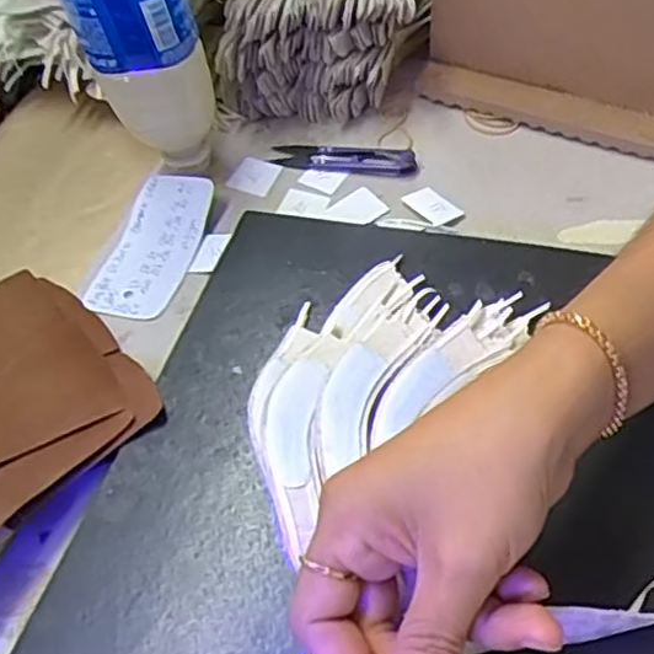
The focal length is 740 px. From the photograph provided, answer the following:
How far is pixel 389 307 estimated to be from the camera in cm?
38.9

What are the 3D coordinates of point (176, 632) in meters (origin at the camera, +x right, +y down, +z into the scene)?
(-0.060, 0.124, 0.318)

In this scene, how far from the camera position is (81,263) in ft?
1.590

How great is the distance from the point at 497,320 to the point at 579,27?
9.35 inches

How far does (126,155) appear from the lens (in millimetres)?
528

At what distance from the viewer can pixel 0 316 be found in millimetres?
435

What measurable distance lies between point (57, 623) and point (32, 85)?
0.399 metres

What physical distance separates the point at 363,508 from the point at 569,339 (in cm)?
9.1

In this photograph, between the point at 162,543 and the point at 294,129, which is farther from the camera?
the point at 294,129

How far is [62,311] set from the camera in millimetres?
442

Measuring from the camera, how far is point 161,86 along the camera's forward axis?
436 mm

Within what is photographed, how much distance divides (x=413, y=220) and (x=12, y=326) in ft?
0.769

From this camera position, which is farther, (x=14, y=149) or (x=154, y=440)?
(x=14, y=149)

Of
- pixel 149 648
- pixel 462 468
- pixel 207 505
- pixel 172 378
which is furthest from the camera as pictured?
pixel 172 378

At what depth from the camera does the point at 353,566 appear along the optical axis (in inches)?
9.56

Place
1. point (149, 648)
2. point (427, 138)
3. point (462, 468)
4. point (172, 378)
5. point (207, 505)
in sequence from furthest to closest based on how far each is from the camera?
point (427, 138), point (172, 378), point (207, 505), point (149, 648), point (462, 468)

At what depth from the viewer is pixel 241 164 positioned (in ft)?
1.660

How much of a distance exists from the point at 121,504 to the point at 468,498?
185mm

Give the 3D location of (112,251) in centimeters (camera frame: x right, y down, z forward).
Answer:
(-13.3, -4.8, 47.9)

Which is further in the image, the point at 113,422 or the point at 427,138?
the point at 427,138

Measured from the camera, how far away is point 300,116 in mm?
529

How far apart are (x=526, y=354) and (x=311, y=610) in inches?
4.33

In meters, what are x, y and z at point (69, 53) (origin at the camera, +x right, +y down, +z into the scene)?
(-0.177, -0.190, 0.528)
